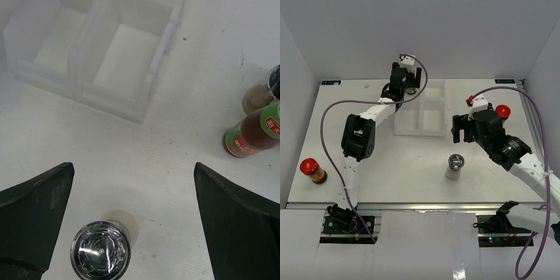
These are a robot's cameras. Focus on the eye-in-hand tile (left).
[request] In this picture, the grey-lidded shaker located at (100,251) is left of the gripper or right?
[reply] left
